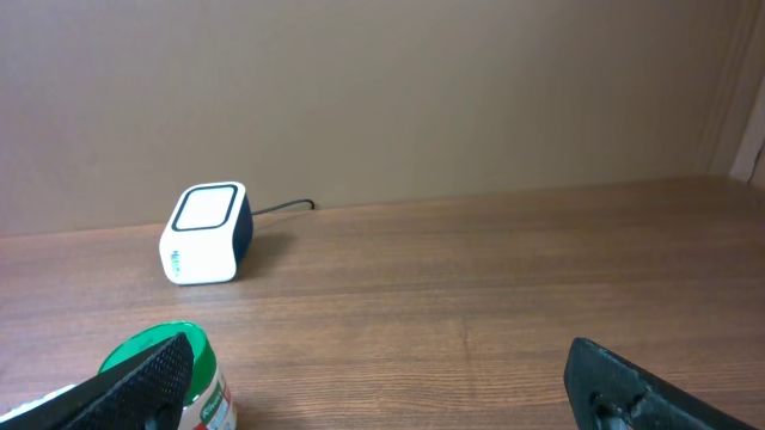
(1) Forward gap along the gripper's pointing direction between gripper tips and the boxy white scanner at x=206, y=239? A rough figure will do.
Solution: Estimated 327 millimeters.
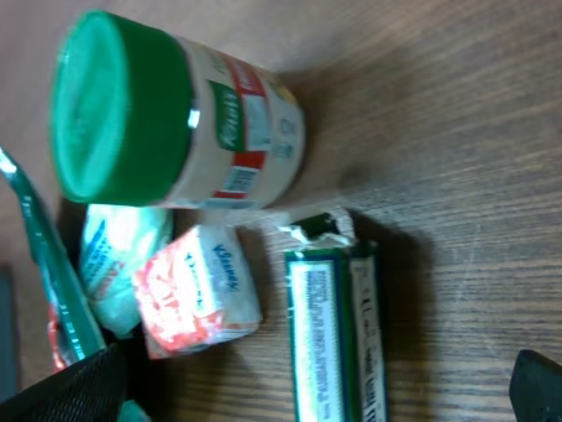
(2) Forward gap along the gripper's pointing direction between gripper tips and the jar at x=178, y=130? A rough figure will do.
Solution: Estimated 60 millimeters.
